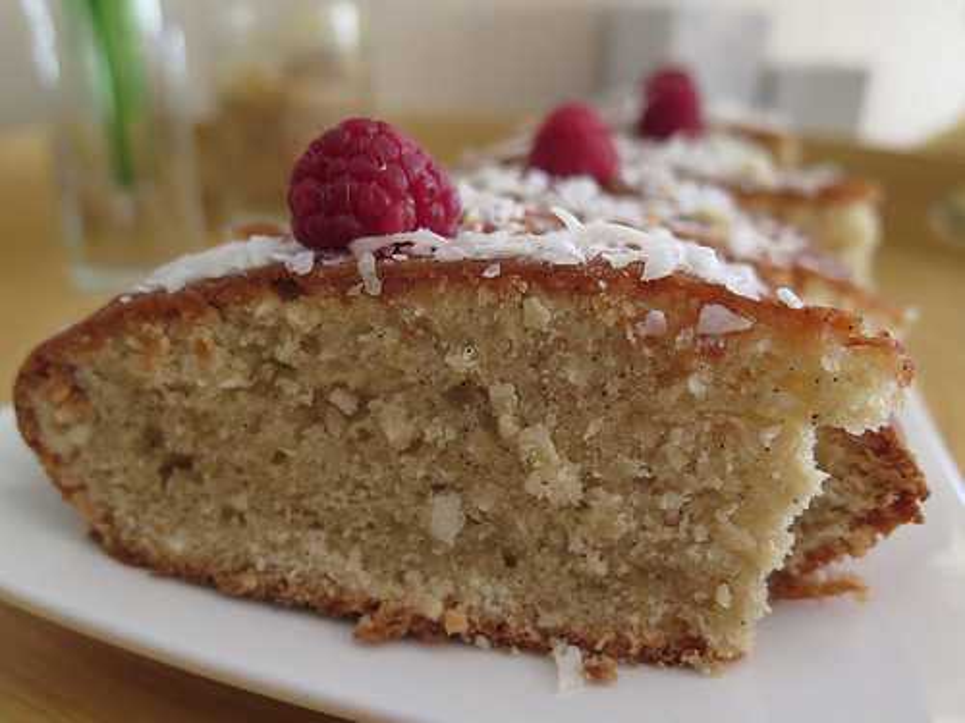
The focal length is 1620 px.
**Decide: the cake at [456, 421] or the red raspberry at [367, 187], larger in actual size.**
That would be the cake.

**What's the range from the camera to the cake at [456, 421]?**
Roughly 0.190 meters.

